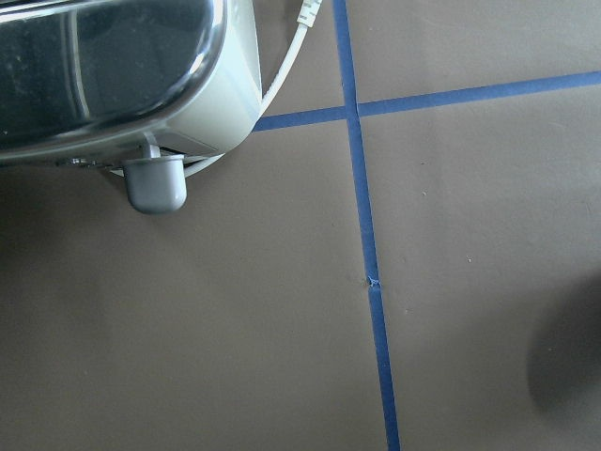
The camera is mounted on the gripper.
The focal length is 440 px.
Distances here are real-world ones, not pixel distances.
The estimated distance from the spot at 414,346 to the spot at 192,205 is 8.2 inches.
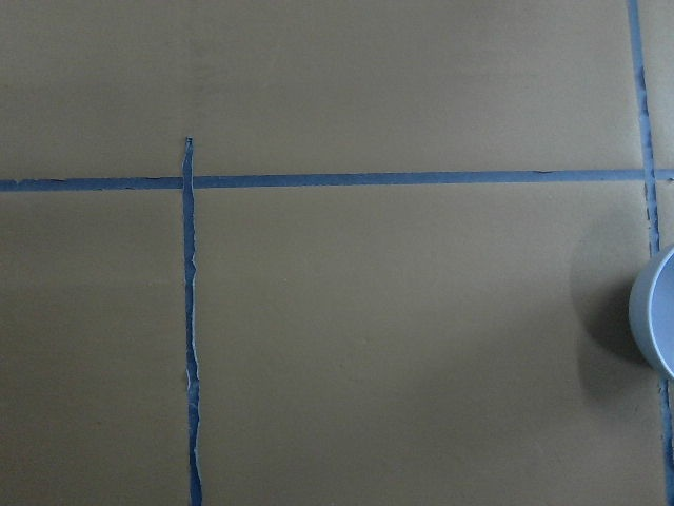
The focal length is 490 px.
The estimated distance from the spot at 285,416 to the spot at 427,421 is 4.6 inches.
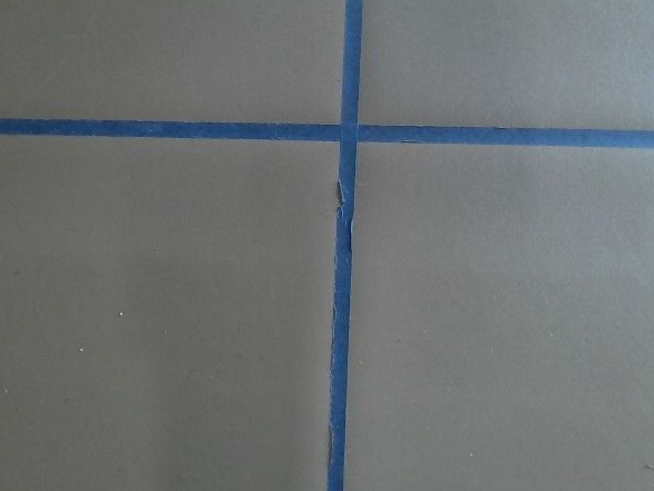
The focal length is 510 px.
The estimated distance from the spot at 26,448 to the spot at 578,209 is 14.8 inches.
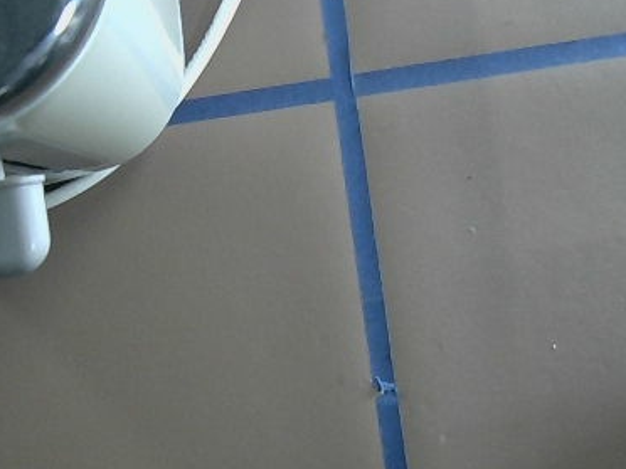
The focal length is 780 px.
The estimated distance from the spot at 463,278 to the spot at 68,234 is 6.9 inches.
